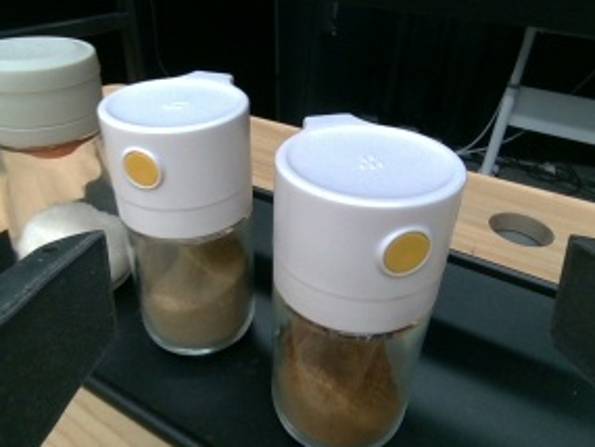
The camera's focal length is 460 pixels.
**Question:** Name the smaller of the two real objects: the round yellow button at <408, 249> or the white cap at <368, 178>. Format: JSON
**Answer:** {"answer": "round yellow button"}

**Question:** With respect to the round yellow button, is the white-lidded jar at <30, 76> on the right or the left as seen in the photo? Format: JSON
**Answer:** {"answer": "left"}

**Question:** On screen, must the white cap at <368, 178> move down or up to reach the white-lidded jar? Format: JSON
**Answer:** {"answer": "up"}

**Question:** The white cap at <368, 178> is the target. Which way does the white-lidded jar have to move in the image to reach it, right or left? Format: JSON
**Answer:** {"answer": "right"}

